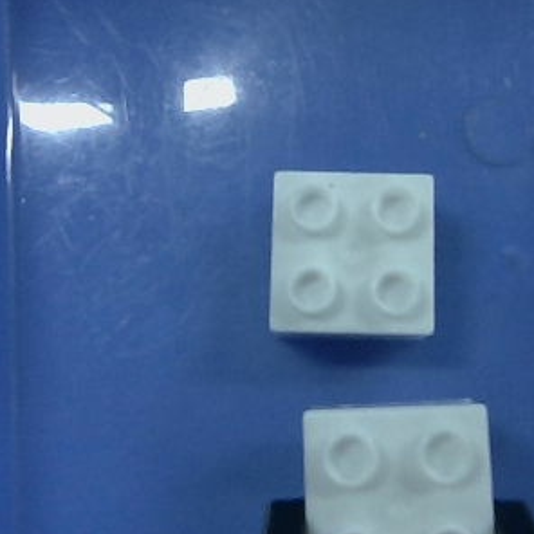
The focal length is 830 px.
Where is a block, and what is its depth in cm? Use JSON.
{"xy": [397, 477], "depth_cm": 14.3}
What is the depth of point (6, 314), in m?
0.177
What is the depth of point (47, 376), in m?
0.176
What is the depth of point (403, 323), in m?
0.157
